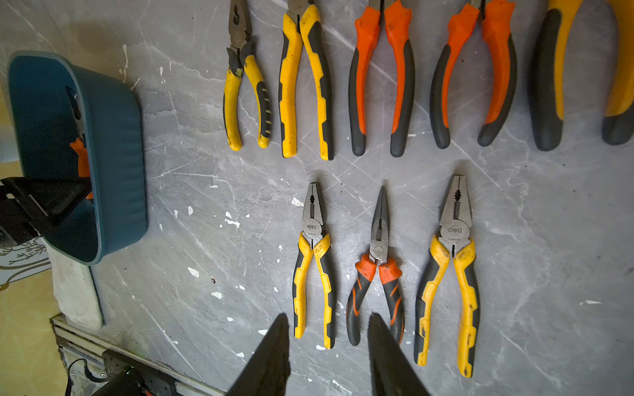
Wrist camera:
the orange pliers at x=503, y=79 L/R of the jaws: Right.
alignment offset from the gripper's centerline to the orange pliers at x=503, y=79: Right: 12.4 cm and up: 8.9 cm.
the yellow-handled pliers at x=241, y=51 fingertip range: 24.5 cm.
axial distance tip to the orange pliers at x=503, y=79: 11.4 cm.
